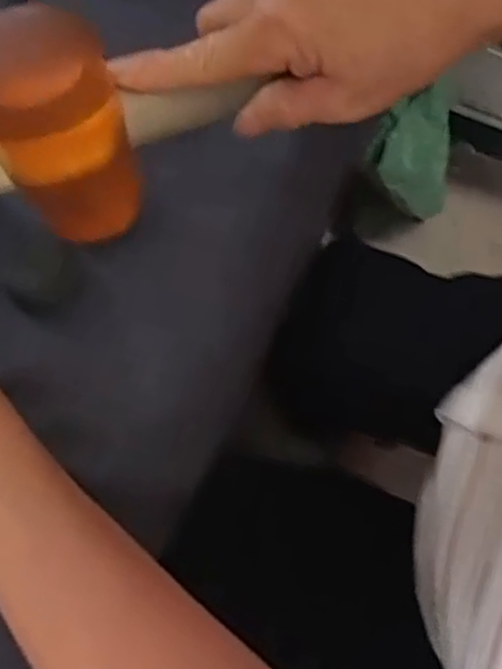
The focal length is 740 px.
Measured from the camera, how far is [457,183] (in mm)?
942

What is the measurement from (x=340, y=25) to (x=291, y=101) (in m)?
0.044

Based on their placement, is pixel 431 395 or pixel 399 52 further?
pixel 431 395

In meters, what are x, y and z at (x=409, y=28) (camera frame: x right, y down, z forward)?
(0.061, -0.117, 0.265)

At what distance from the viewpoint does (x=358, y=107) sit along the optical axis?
28.9 cm

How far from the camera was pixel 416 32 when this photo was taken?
0.869 ft

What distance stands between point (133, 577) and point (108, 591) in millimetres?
15

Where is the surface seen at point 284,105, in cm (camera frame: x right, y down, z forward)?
(1.4, -9.7, 30.0)

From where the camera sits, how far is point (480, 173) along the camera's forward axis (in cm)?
94.7

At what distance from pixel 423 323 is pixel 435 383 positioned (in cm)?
3.9

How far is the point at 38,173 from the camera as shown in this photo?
0.295 m

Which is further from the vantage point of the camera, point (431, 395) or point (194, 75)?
point (431, 395)

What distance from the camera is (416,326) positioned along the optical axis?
0.487m

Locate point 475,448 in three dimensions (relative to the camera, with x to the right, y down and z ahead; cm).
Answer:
(10.2, 5.0, 34.7)

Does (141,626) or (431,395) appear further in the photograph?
(431,395)

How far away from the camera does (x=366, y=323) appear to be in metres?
0.488

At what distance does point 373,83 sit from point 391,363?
9.73 inches

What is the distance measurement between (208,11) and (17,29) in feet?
0.264

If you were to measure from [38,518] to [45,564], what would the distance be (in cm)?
1.5

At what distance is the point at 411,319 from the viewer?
48.6 cm

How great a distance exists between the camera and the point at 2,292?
0.353 metres
